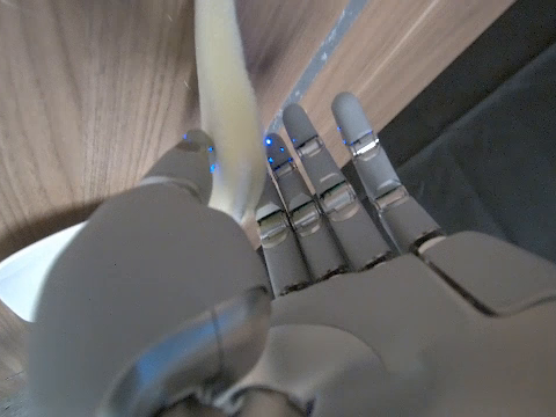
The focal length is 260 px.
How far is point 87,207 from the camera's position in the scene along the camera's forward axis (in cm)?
23.7

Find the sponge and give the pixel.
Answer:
(226, 104)

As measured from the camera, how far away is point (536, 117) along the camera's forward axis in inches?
12.81

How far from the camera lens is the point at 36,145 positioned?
0.550 ft

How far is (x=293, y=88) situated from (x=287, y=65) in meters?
0.029

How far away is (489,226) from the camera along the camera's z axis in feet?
1.213

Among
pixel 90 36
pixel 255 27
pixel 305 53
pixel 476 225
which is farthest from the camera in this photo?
pixel 476 225

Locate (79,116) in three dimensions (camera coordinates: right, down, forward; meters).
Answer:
(-0.116, -0.050, 0.165)

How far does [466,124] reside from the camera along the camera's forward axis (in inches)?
14.78

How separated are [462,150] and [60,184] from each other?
19.17 inches

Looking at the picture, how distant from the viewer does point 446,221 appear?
16.17 inches

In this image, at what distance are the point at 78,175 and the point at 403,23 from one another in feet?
1.003

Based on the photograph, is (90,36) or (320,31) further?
(320,31)

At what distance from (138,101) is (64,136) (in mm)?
47

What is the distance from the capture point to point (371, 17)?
0.216 m

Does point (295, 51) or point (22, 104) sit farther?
point (295, 51)

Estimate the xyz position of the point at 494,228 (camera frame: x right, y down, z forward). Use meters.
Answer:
(0.333, 0.029, 0.366)

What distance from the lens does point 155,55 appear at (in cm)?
15.6
